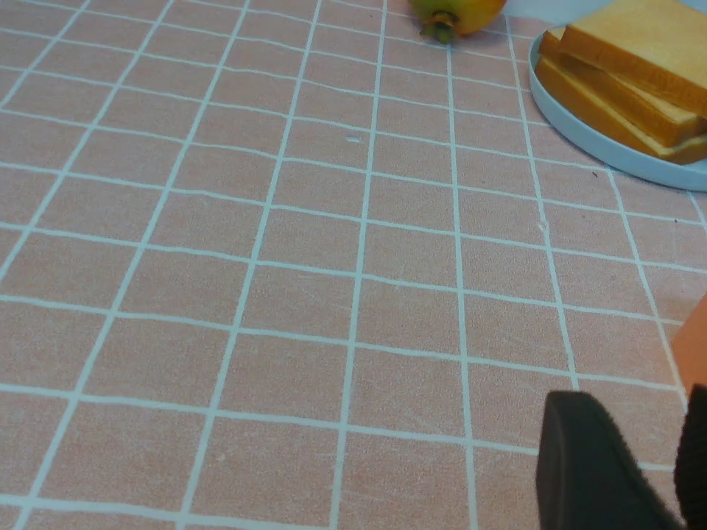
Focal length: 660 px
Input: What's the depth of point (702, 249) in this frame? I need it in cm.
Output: It's about 37.3cm away.
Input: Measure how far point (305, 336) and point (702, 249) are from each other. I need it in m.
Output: About 0.244m apart.
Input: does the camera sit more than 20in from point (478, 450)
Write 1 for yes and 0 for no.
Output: 0
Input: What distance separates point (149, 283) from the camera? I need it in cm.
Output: I'd estimate 27.9cm.
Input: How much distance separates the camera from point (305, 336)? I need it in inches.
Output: Its depth is about 10.8in.
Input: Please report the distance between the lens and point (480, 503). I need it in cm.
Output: Maybe 23.4cm.
